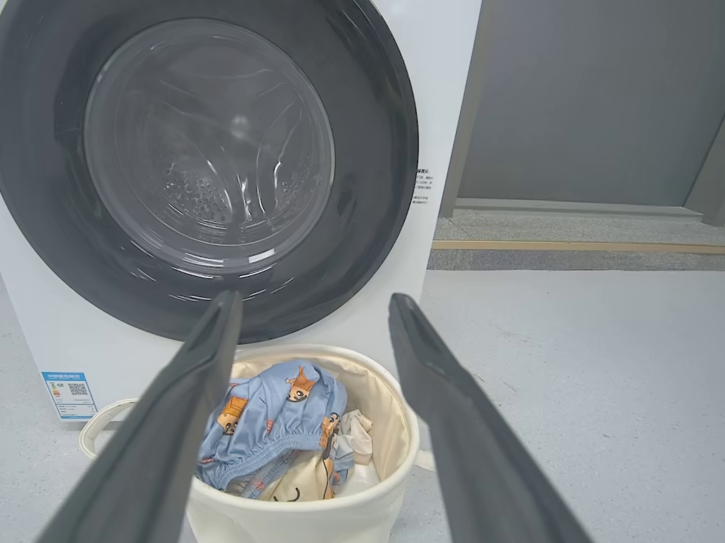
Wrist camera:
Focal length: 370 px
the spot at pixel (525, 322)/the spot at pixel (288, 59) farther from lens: The spot at pixel (525, 322).
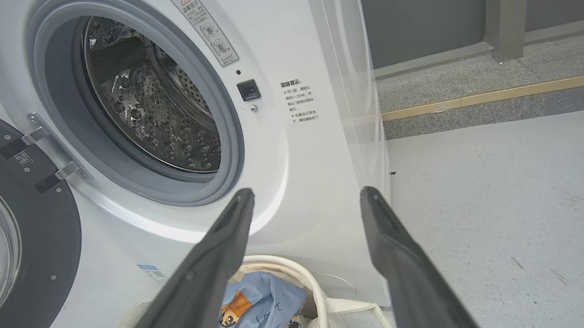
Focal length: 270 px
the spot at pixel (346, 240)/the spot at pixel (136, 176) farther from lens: The spot at pixel (136, 176).
